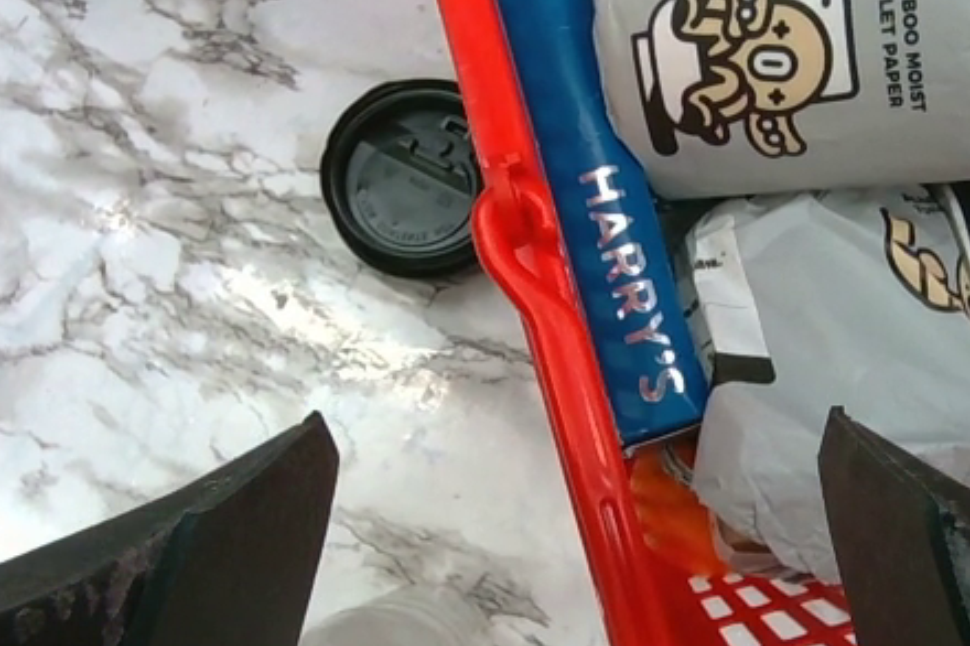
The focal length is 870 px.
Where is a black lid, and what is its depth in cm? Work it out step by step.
Position in the image: (400, 177)
Opposite edges: (376, 88), (426, 276)
Apparent size = sqrt((426 - 376)^2 + (276 - 88)^2) = 195 px
Physical size: about 9.4 cm
Distance = focal length * physical size / apparent size = 870 * 9.4 / 195 = 41.9 cm
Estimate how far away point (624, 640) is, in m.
0.19
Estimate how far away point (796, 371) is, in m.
0.25
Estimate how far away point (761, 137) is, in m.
0.25
